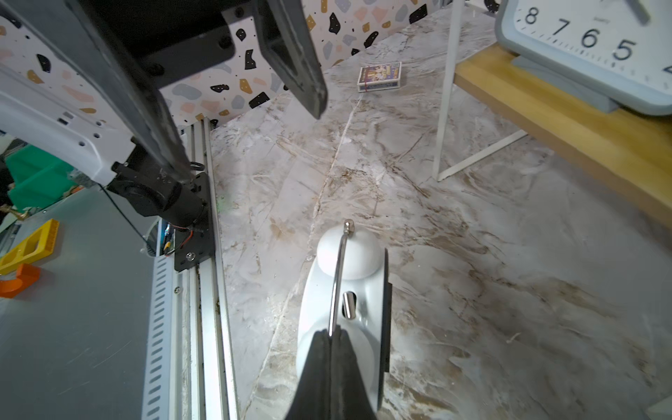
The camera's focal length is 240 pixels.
Prompt: If the camera were level and pointing due north, would the clock be toward the west or east?
Response: east

Prompt: If the image were rotated 180 degrees, which side would the clock be on, right or left?
Response: left

